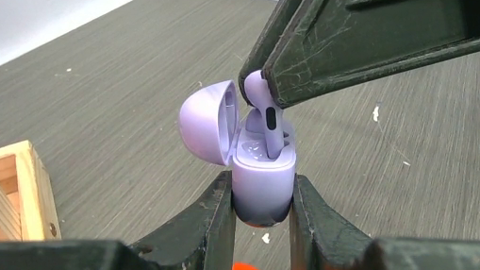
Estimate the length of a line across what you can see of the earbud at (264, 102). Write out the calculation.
Real span ~ 2.6 cm
Edge pixels: (253, 72), (281, 150)
Apparent span = sqrt((281 - 253)**2 + (150 - 72)**2) = 83 px
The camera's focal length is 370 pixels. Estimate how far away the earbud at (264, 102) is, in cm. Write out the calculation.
Distance from the camera = focal length * real span / apparent span = 370 * 2.6 / 83 = 11.6 cm
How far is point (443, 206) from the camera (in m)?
0.368
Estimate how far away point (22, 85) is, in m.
0.527
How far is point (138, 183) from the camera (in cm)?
39.1
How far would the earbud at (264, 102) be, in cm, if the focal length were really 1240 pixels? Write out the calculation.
Distance from the camera = focal length * real span / apparent span = 1240 * 2.6 / 83 = 38.8 cm
